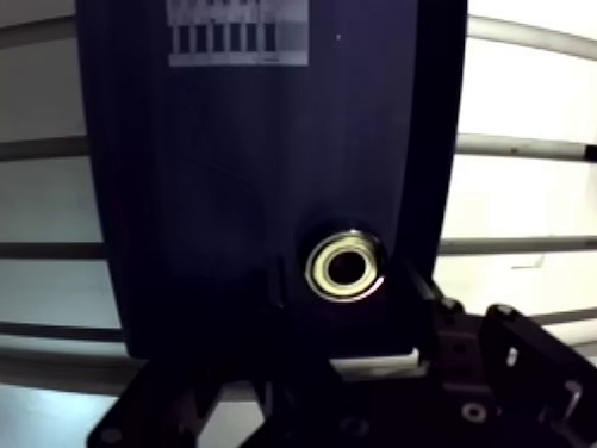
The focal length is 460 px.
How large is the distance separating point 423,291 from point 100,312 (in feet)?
0.497

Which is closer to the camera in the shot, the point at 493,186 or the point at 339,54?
the point at 339,54

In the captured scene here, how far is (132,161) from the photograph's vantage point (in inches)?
6.50

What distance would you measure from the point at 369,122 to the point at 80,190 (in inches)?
4.82

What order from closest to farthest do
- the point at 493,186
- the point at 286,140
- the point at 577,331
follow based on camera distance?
the point at 286,140
the point at 493,186
the point at 577,331

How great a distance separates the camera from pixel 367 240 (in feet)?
0.605

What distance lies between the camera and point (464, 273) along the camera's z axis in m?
0.214

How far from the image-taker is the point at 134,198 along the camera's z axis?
0.170 meters

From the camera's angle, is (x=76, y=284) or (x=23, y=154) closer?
(x=23, y=154)

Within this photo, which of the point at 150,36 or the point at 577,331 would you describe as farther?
the point at 577,331

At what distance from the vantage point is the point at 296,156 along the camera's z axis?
174 mm

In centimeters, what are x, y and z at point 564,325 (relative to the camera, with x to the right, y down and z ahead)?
(16.4, 6.1, 24.2)

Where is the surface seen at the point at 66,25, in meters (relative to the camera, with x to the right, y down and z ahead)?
(-0.089, -0.079, 0.150)

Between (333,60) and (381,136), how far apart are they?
35 mm

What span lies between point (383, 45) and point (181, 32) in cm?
7.3

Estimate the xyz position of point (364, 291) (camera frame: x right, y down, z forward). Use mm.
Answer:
(27, 28, 187)

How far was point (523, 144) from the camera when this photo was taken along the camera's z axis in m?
0.193

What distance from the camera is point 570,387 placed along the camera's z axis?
9.8cm

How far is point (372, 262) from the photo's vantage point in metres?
0.186

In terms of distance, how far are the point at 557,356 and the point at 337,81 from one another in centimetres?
11.9

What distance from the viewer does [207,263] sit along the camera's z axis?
19.2 cm

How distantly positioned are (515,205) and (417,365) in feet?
0.327

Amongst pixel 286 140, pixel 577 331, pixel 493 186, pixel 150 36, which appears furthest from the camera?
pixel 577 331
